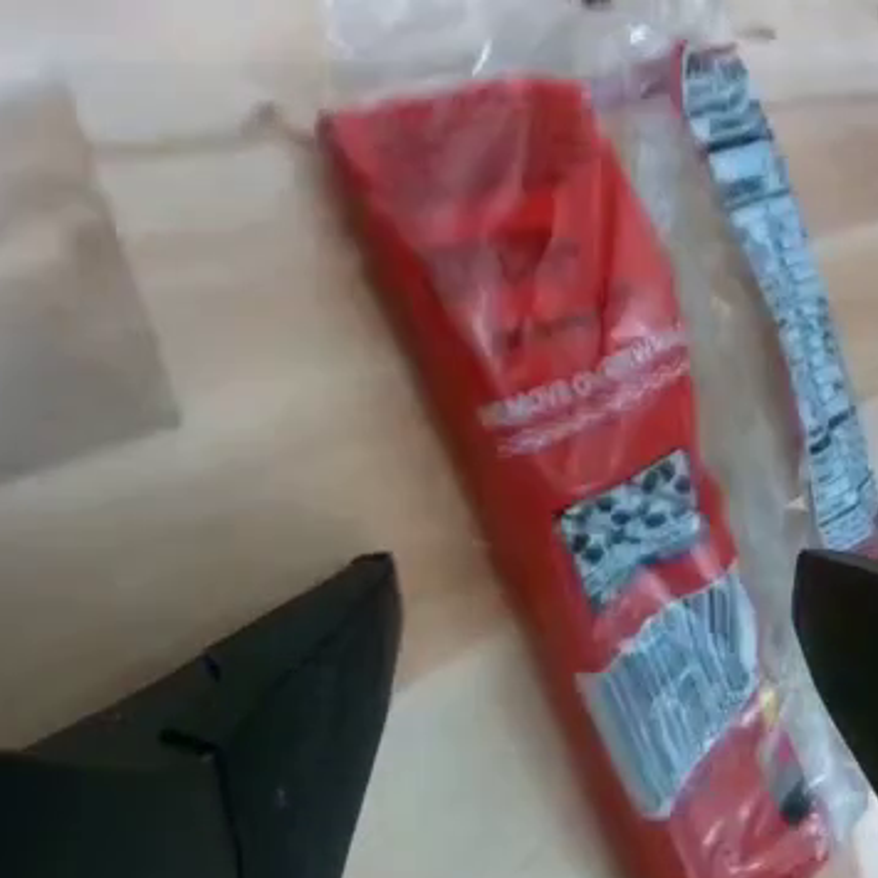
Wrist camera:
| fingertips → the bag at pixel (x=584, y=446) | 2.6 cm. |
